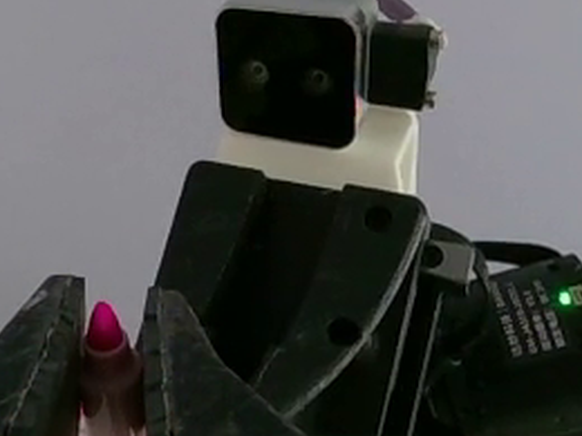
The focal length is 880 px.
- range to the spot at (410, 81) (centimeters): 25.2
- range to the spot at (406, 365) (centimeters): 23.3
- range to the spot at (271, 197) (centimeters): 24.1
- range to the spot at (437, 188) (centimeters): 75.2
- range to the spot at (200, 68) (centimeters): 73.3
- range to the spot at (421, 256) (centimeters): 23.4
